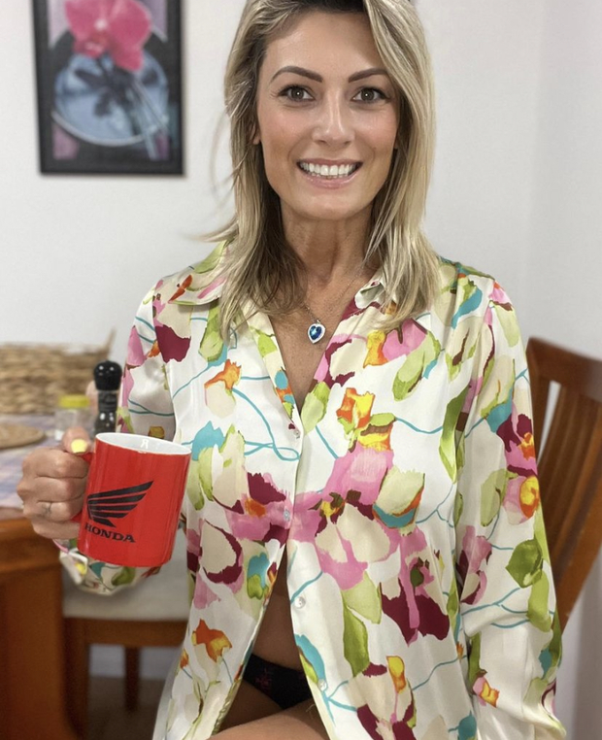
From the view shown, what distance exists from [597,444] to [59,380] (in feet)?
4.24

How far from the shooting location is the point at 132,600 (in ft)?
4.48

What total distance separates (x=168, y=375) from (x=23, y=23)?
1.35 metres

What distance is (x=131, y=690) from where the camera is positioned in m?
1.94

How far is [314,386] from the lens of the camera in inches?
34.2

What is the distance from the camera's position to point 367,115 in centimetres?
88

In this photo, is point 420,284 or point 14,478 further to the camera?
point 14,478

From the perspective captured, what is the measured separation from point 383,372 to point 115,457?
13.5 inches

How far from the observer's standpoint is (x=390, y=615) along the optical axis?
0.84 metres

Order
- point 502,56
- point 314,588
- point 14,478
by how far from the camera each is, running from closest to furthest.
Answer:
point 314,588
point 14,478
point 502,56

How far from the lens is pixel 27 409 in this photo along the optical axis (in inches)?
72.1

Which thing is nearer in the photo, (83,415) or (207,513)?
(207,513)

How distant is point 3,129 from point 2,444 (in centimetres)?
87

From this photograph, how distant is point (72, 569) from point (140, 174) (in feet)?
3.51

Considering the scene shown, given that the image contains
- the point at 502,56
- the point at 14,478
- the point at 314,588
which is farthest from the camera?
the point at 502,56

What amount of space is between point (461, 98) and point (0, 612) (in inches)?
58.7

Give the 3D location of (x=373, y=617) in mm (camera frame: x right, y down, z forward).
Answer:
(85, 290, 837)

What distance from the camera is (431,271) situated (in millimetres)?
927

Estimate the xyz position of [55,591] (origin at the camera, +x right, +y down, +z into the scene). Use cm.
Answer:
(-43, 39, 125)

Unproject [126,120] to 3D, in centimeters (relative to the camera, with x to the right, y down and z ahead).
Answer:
(-45, -64, 184)

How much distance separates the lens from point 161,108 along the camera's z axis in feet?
5.98

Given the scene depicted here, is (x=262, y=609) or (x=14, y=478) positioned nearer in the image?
(x=262, y=609)

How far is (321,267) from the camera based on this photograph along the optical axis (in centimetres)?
100
